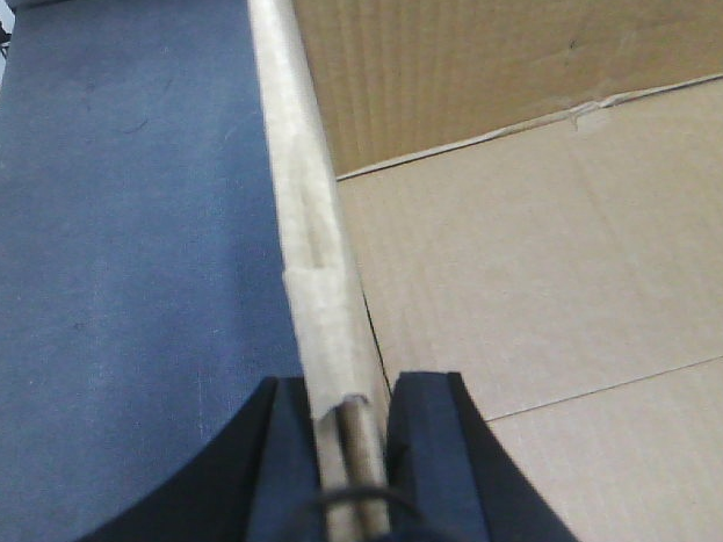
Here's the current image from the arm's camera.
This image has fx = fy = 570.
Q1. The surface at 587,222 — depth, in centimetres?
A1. 31.1 cm

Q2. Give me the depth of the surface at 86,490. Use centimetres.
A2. 44.7 cm

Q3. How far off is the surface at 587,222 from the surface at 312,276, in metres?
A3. 0.254 m

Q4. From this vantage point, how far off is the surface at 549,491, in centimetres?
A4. 27.1 cm

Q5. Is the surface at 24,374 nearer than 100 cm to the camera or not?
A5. yep

